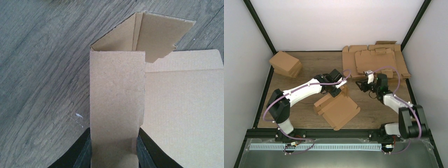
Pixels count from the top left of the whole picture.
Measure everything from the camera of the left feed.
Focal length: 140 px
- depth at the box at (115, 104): 7.3 cm
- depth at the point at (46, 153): 21.3 cm
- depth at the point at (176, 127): 20.2 cm
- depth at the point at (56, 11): 20.5 cm
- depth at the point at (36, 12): 20.7 cm
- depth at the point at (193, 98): 20.0 cm
